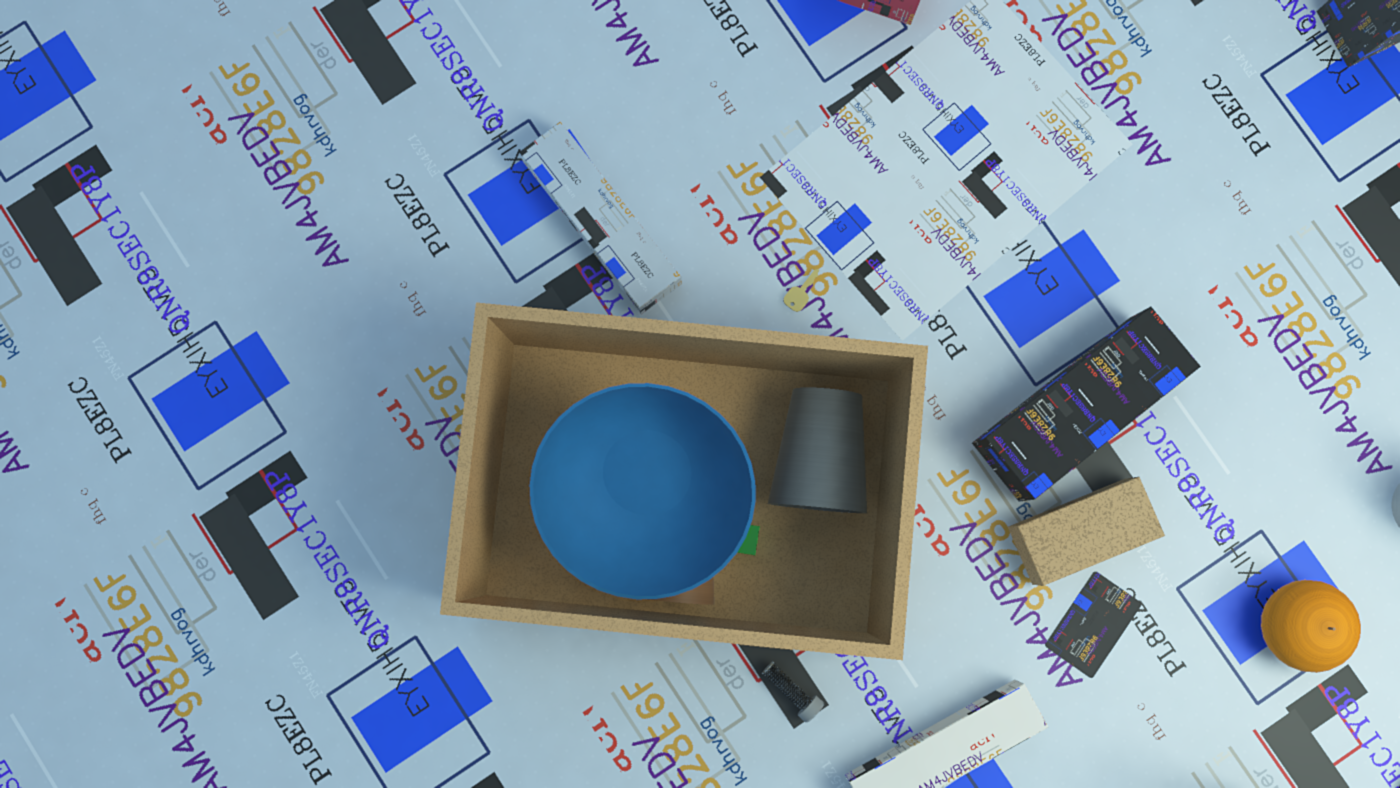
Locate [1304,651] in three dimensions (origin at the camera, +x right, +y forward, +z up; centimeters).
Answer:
(53.5, 125.1, -22.8)

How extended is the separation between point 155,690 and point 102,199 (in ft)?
1.552

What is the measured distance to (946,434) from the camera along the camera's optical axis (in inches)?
52.77

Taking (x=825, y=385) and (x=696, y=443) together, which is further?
(x=825, y=385)

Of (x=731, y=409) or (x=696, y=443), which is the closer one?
(x=696, y=443)

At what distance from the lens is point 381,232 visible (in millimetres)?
1363

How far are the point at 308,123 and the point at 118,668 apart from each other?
0.547 meters

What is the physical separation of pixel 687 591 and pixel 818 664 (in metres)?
0.160

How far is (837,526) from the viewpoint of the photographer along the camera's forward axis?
1.329 metres

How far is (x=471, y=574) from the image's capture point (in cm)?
122.7

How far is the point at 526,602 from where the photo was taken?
1262 millimetres

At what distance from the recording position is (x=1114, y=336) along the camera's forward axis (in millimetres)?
1282

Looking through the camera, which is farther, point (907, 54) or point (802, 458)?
point (907, 54)

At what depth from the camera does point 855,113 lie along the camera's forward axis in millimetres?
1374

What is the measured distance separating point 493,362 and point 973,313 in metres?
0.461

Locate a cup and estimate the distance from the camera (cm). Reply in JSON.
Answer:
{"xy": [822, 453], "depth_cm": 125.1}

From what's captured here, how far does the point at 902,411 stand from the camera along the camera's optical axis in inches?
47.89

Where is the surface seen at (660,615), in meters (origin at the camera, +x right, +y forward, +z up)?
(-0.035, 1.264, -0.198)

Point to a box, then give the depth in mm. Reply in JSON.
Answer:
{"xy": [601, 217], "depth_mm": 1326}
